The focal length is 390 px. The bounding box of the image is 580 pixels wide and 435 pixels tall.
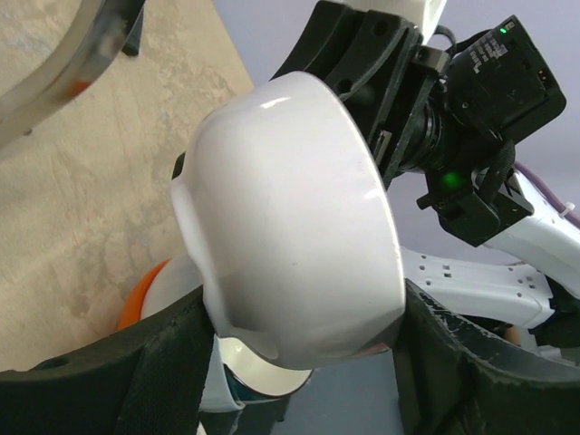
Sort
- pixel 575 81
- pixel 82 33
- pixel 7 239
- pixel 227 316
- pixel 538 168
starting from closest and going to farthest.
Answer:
pixel 227 316
pixel 82 33
pixel 7 239
pixel 575 81
pixel 538 168

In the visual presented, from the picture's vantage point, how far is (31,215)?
0.915 feet

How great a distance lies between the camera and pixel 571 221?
34.5cm

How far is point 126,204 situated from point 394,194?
475 mm

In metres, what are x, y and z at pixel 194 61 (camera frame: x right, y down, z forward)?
(-0.119, -0.198, 0.508)

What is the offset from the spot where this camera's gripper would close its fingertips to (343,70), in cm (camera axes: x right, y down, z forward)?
(1.7, -9.5, 3.1)

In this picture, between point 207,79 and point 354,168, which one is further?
point 207,79

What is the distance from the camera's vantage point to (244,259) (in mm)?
109

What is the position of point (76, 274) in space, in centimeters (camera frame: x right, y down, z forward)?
(-15.0, 4.0, 29.2)

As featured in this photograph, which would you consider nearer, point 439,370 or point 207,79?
point 439,370

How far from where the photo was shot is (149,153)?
39.2cm

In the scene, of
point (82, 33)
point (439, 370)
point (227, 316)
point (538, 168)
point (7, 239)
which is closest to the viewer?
point (439, 370)

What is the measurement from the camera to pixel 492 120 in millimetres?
237

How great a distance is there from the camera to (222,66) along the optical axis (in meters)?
0.57

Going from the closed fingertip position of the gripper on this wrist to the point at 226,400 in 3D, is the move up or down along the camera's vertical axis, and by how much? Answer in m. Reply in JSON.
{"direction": "down", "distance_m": 0.085}

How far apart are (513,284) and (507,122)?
0.821 feet

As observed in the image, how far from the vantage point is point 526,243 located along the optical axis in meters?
0.33

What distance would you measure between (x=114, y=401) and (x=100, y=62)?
0.15m

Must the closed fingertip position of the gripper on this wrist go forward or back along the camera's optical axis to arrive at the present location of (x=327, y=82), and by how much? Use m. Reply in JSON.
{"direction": "forward", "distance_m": 0.032}

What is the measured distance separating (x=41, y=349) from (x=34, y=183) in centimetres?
11.2

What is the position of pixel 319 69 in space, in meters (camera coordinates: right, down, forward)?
(0.015, -0.073, 0.192)

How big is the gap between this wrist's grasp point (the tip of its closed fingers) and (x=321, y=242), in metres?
0.05

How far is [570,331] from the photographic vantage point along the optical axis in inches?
15.68

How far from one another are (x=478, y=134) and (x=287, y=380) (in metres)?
0.21

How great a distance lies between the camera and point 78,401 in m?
0.07

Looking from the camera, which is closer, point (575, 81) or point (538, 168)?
point (575, 81)
